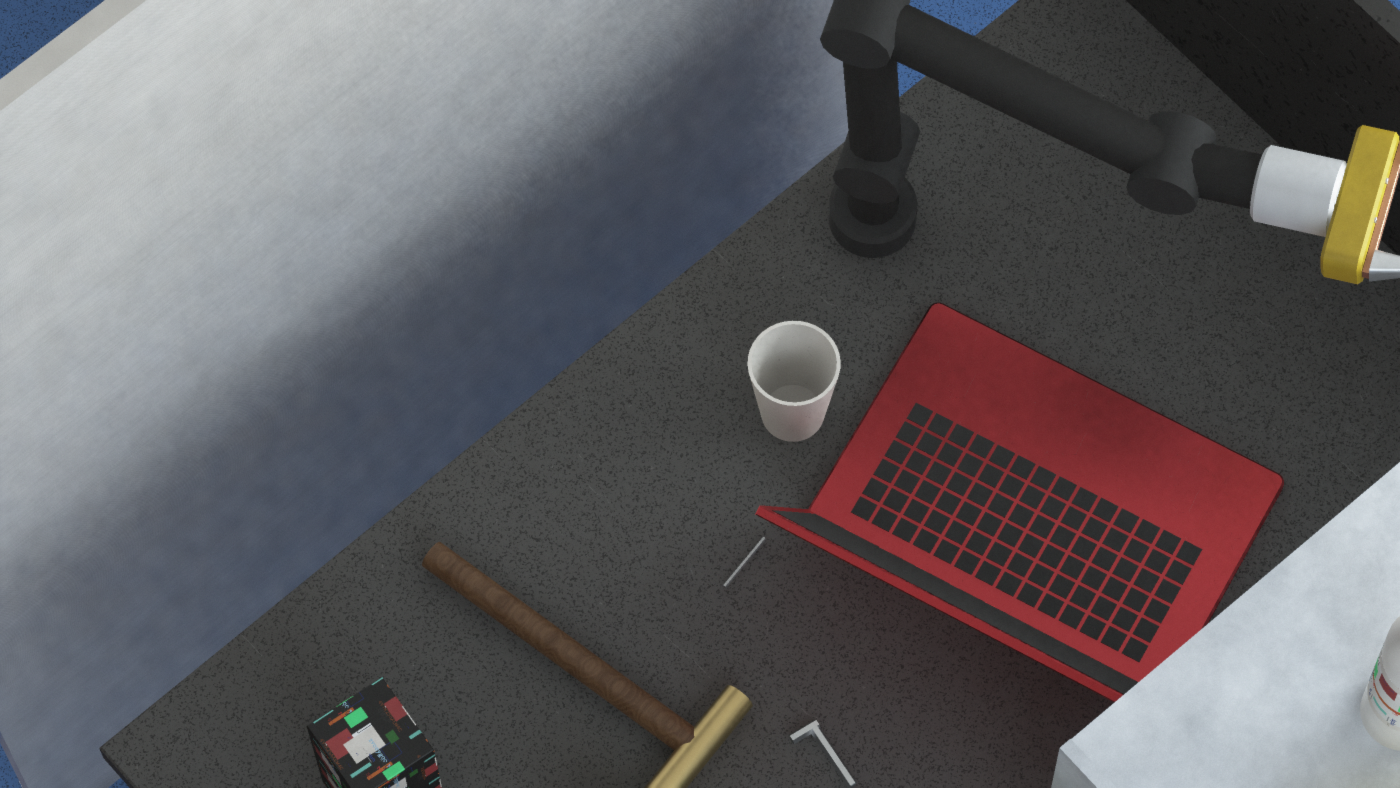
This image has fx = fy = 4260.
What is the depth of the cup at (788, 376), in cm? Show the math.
Actual span ≈ 9.7 cm
Endpoints: (770, 432), (807, 323)
Span in the image = √((807 − 770)² + (432 − 323)²) = 115 px
Distance = focal length × actual span ÷ span in the image = 4260 × 9.7 ÷ 115 = 359.3 cm
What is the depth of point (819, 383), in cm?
348.8
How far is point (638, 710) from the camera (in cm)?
338.2
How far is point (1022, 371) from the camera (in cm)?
350.8
